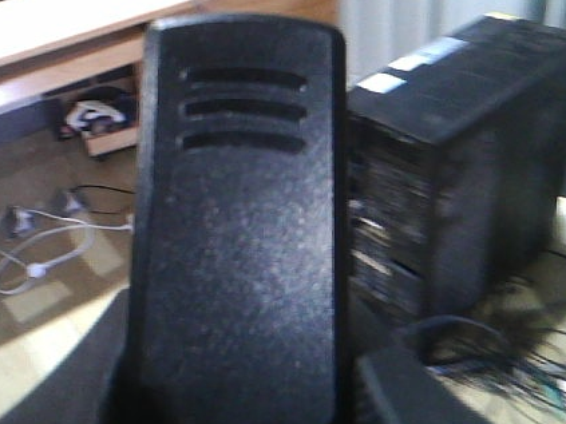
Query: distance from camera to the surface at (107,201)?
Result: Approx. 6.5 feet.
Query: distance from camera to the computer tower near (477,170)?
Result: Approx. 4.1 feet.
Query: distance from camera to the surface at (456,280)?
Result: Approx. 4.6 feet.
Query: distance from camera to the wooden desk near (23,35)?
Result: Approx. 4.0 feet.
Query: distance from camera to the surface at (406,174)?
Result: Approx. 3.9 feet.
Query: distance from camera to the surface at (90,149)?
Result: Approx. 6.9 feet.
